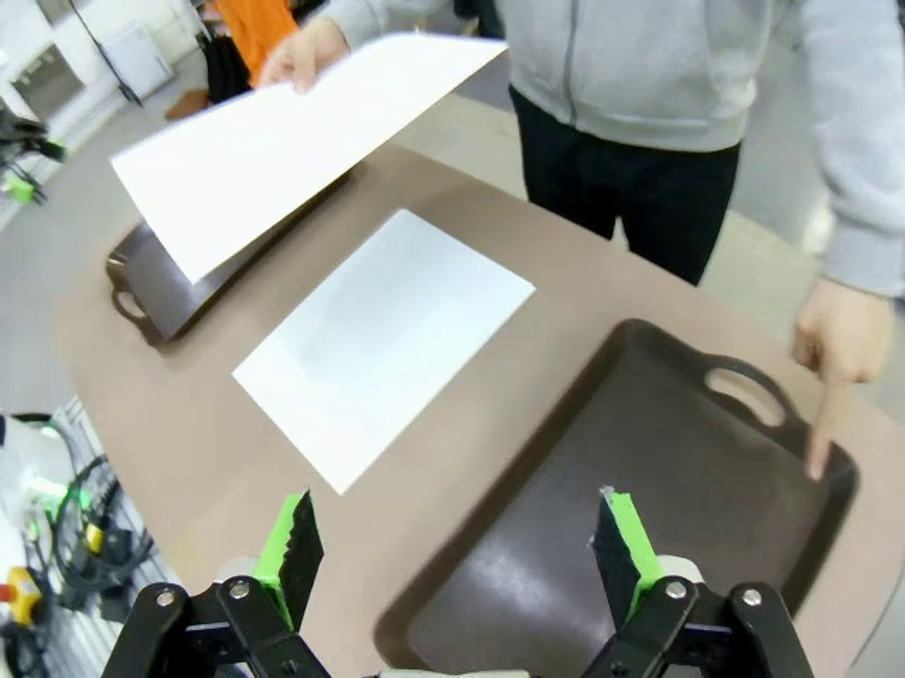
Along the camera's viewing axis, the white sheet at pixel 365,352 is 0.547 m out.
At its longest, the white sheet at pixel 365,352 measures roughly 0.294 m.
